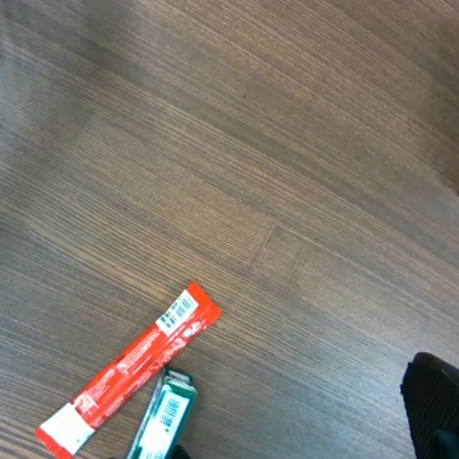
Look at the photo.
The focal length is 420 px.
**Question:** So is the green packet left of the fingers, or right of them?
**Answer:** left

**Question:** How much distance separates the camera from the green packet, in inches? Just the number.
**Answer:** 11.1

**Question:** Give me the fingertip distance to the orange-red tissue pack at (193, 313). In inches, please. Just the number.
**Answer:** 8.8

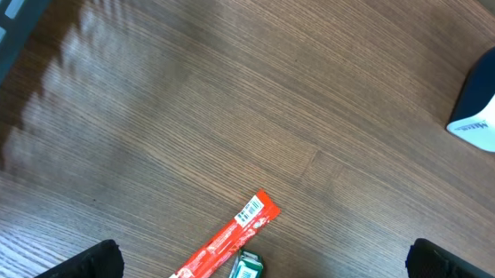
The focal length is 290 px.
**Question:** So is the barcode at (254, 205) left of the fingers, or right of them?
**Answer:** left

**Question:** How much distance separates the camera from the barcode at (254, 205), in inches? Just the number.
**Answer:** 12.3

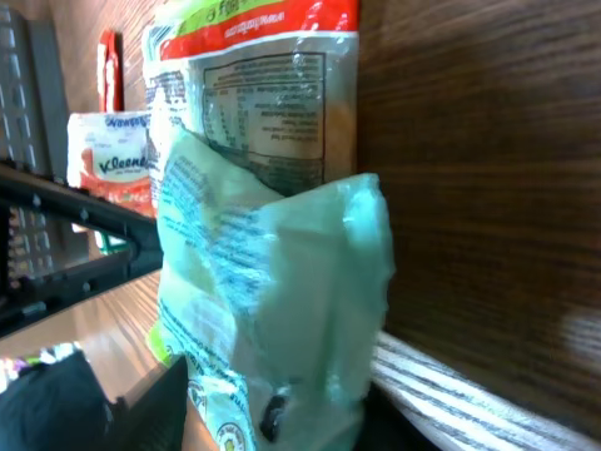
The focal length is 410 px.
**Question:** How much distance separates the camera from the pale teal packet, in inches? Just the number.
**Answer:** 3.2

